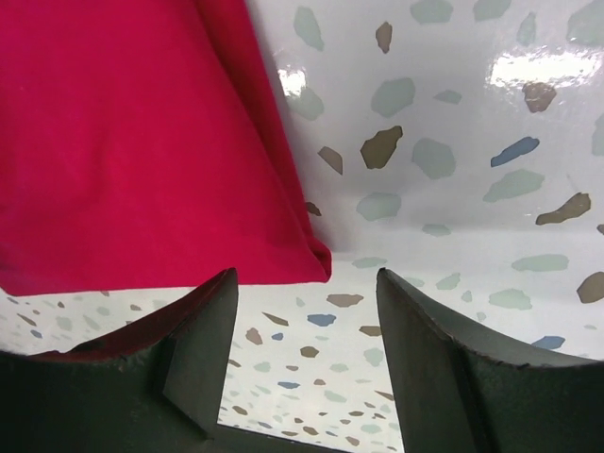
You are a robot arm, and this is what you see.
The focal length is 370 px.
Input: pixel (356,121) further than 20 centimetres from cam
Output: No.
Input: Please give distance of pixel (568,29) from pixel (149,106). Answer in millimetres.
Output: 139 millimetres.
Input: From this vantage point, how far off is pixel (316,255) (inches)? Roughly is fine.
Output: 7 inches.
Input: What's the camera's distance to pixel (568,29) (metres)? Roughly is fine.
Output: 0.10 metres.
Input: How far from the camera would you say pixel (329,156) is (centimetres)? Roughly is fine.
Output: 15 centimetres.
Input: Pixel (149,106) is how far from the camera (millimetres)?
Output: 140 millimetres.
